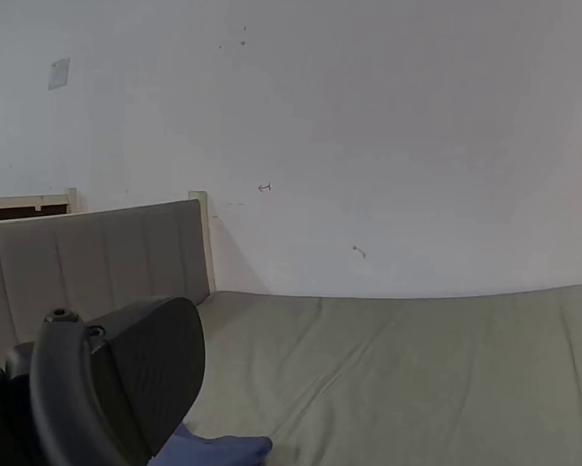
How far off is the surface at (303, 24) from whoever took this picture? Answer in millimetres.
Estimated at 1125 mm.
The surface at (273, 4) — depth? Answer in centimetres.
It's about 115.5 cm away.
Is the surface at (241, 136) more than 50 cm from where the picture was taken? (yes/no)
yes
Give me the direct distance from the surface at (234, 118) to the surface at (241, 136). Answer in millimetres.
72 mm
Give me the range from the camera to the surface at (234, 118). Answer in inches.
That's 50.9 in.
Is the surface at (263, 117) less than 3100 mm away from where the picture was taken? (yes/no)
yes
